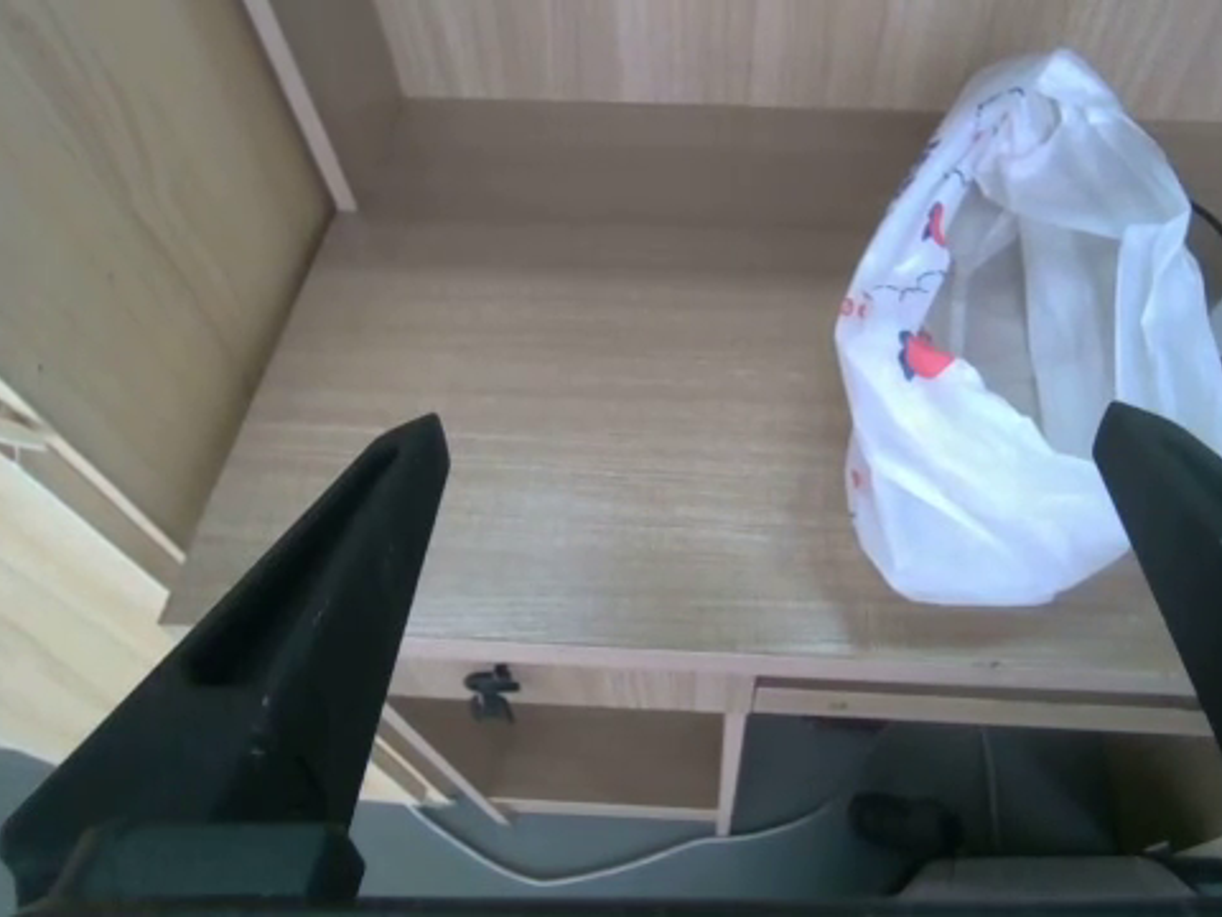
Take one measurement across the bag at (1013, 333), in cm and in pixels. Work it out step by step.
Physical size ≈ 28.3 cm
Edges: (957, 105), (1076, 585)
Size in pixels = √((1076 - 957)² + (585 - 105)²) = 495 px
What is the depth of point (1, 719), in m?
0.854
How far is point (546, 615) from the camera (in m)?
0.445
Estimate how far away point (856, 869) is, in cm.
103.0
